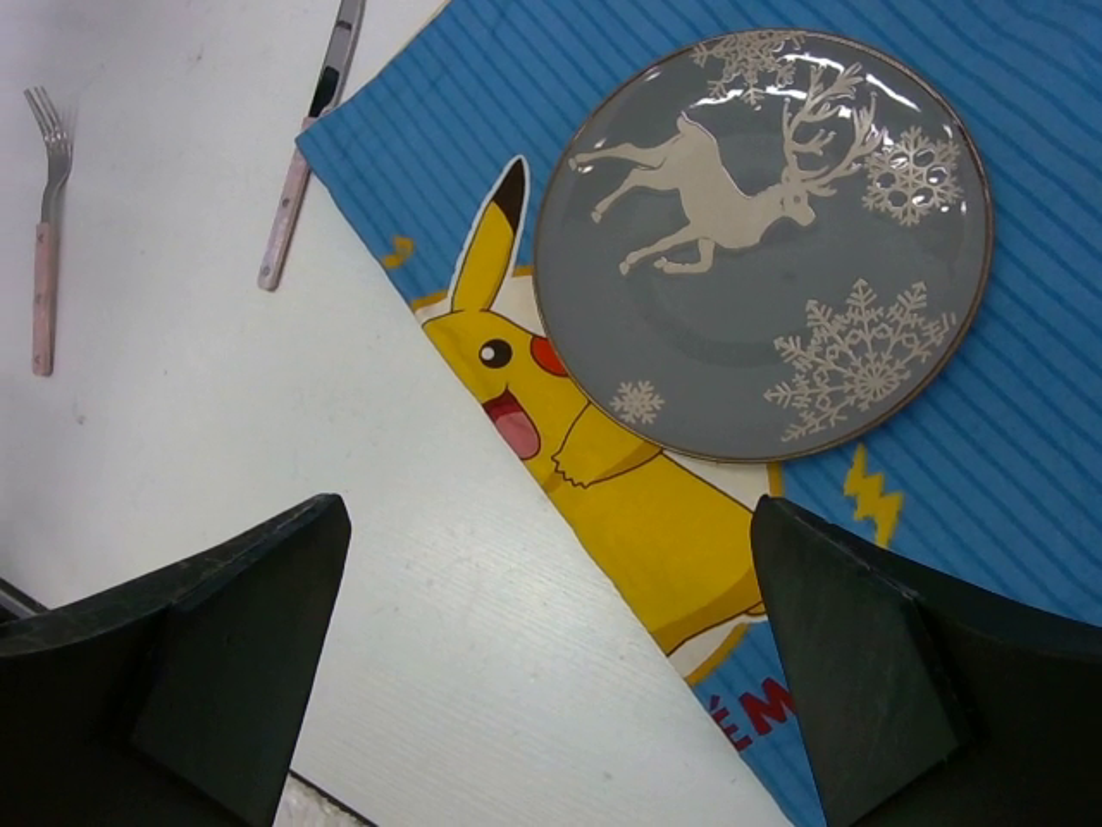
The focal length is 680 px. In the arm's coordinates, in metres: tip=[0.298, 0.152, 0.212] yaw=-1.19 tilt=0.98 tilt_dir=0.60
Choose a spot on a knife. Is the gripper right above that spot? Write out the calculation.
Knife: at (346, 30)
Spot straight below the gripper: (680, 487)
Gap right in the image ≈ -0.207 m
Gap up in the image ≈ 0.294 m
Image right, in the arm's axes = (cos(yaw), sin(yaw)) = (cos(-1.19), sin(-1.19)) = (0.372, -0.928)
Image up, in the arm's axes = (-sin(yaw), cos(yaw)) = (0.928, 0.372)
Move = gap right × image right + gap up × image up = -0.207 × (0.372, -0.928) + 0.294 × (0.928, 0.372) = (0.196, 0.301) m
New position = tip + move = (0.298, 0.152) + (0.196, 0.301) = (0.494, 0.453) m
Distance to move = √(0.196² + 0.301²) = 0.359 m
Lined up (within 0.02 m)? 0.359 ≥ 0.02, so no
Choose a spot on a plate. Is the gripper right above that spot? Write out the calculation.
Plate: at (763, 231)
Spot straight below the gripper: (680, 487)
Gap right in the image ≈ 0.045 m
Gap up in the image ≈ 0.126 m
Image right, in the arm's axes = (cos(yaw), sin(yaw)) = (cos(-1.19), sin(-1.19)) = (0.372, -0.928)
Image up, in the arm's axes = (-sin(yaw), cos(yaw)) = (0.928, 0.372)
Move = gap right × image right + gap up × image up = 0.045 × (0.372, -0.928) + 0.126 × (0.928, 0.372) = (0.134, 0.005) m
New position = tip + move = (0.298, 0.152) + (0.134, 0.005) = (0.432, 0.157) m
Distance to move = √(0.134² + 0.005²) = 0.134 m
Lined up (within 0.02 m)? 0.134 ≥ 0.02, so no
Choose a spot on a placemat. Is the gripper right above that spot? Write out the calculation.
Placemat: at (977, 483)
Spot straight below the gripper: (680, 487)
Gap right in the image ≈ 0.133 m
Gap up in the image ≈ 0.002 m
Image right, in the arm's axes = (cos(yaw), sin(yaw)) = (cos(-1.19), sin(-1.19)) = (0.372, -0.928)
Image up, in the arm's axes = (-sin(yaw), cos(yaw)) = (0.928, 0.372)
Move = gap right × image right + gap up × image up = 0.133 × (0.372, -0.928) + 0.002 × (0.928, 0.372) = (0.051, -0.123) m
New position = tip + move = (0.298, 0.152) + (0.051, -0.123) = (0.349, 0.029) m
Distance to move = √(0.051² + (-0.123)²) = 0.133 m
Lined up (within 0.02 m)? 0.133 ≥ 0.02, so no
